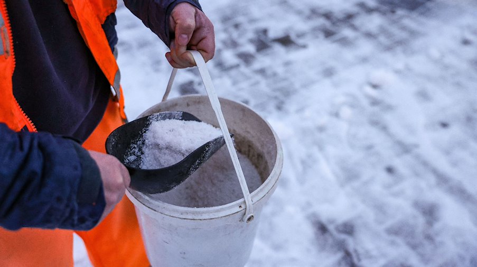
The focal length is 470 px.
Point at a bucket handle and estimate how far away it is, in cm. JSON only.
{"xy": [222, 126], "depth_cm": 77.3}
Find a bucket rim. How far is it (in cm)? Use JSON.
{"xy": [209, 210], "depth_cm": 79.5}
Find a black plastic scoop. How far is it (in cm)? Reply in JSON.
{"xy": [161, 174], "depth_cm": 77.6}
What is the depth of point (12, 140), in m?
0.63
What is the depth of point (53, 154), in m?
0.65
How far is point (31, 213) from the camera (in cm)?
64.5
